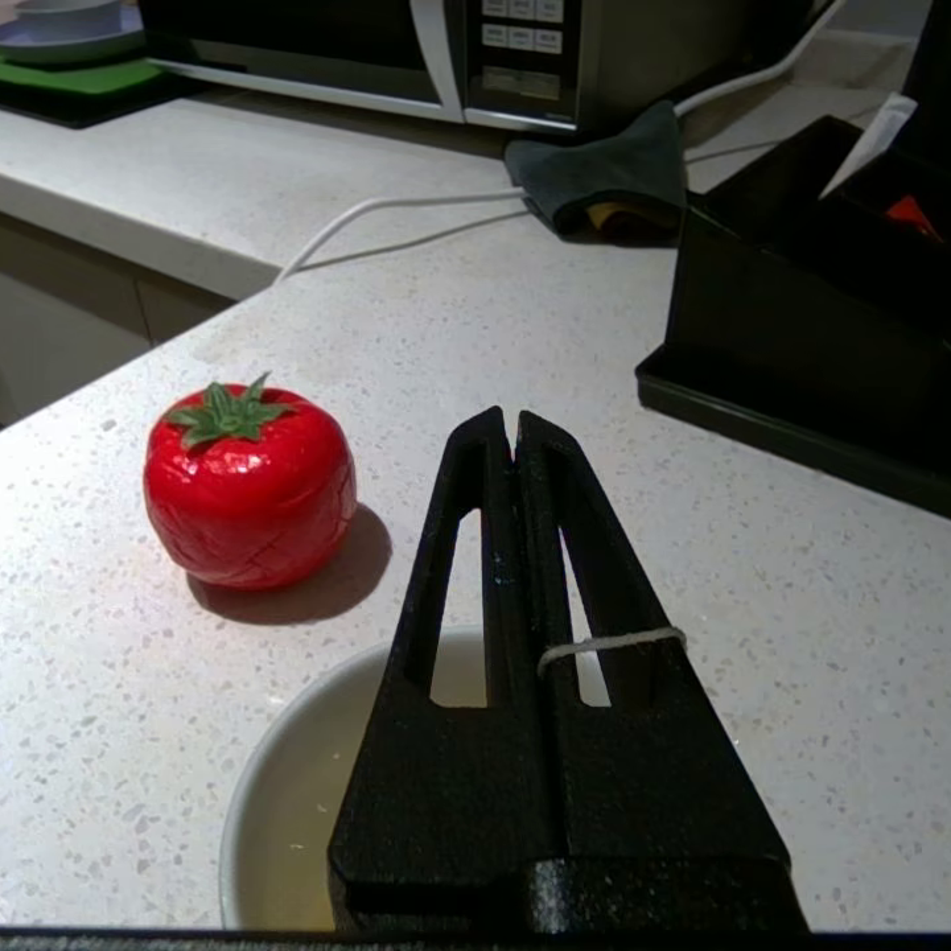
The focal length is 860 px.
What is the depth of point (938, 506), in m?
0.349
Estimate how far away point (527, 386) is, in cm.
43.4
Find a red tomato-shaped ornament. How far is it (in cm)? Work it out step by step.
Location: (251, 464)
Edges: (145, 502), (352, 467)
Apparent span = sqrt((352 - 145)**2 + (502 - 467)**2) = 210 px
True span ~ 7.3 cm
Distance = focal length * true span / apparent span = 860 * 7.3 / 210 = 29.9 cm
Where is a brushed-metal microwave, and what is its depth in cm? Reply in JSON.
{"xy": [556, 68], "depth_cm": 59.7}
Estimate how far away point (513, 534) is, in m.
0.103
